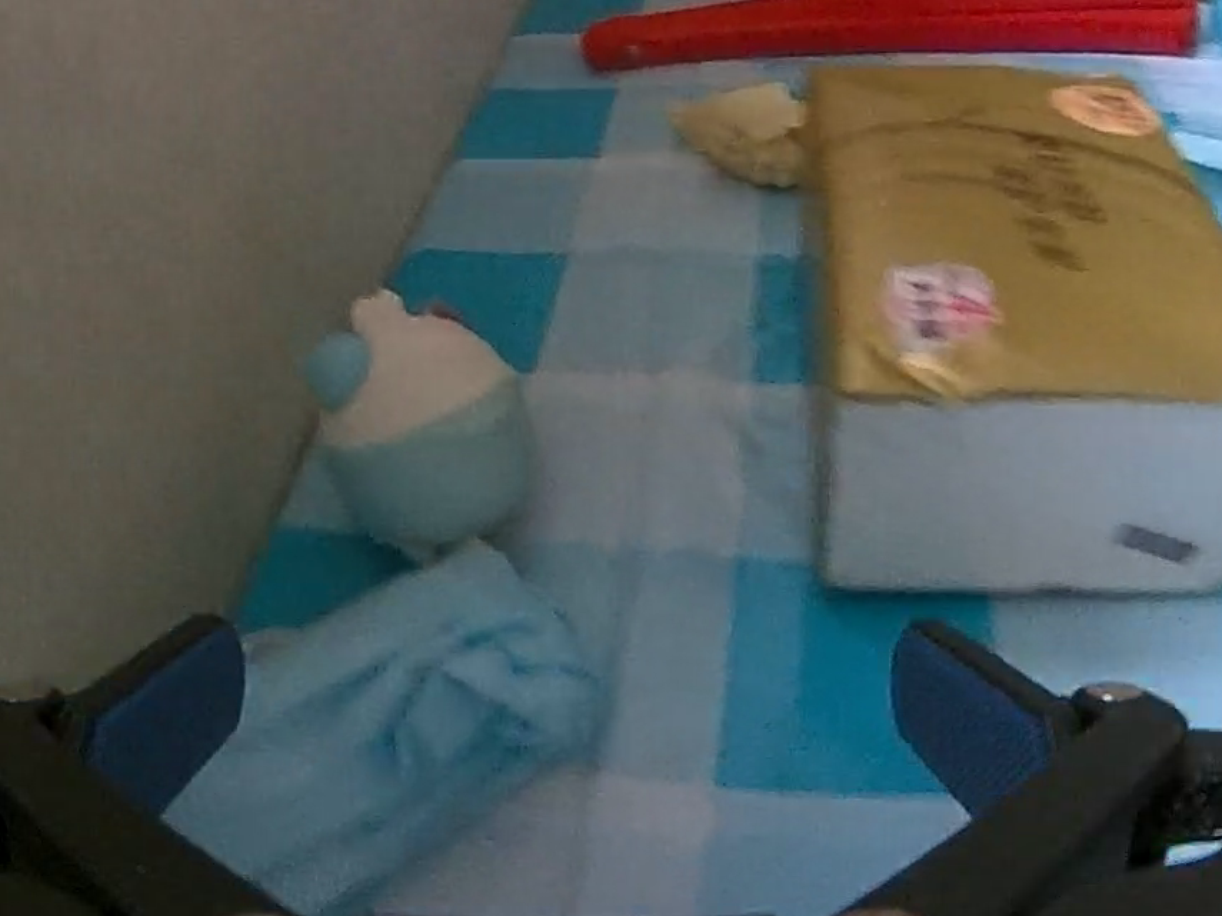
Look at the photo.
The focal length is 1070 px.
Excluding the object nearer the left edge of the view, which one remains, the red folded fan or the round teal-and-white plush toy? The red folded fan.
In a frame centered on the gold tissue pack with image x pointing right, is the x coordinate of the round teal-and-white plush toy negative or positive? Negative.
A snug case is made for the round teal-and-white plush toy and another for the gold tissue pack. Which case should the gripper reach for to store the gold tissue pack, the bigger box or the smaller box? The bigger box.
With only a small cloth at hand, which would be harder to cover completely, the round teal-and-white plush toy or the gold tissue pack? The gold tissue pack.
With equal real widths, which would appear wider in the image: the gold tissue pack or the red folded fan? The gold tissue pack.
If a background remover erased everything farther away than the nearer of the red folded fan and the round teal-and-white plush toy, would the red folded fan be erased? Yes.
